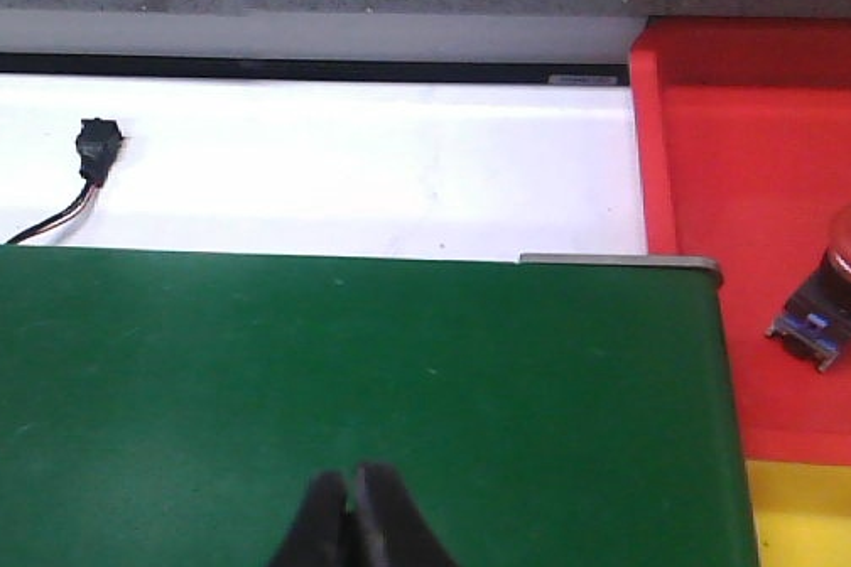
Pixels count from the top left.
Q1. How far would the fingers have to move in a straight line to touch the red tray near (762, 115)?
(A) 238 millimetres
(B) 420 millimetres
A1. B

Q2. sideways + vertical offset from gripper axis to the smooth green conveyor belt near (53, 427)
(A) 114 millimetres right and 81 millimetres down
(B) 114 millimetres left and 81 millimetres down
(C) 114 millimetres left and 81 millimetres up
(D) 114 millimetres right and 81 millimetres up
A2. B

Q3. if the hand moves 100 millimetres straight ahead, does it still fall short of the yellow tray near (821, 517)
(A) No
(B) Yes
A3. B

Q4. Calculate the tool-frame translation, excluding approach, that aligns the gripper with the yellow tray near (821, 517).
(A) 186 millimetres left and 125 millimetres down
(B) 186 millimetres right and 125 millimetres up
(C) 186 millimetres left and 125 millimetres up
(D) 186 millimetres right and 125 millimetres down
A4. D

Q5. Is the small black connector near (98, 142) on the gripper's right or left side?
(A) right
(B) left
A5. B

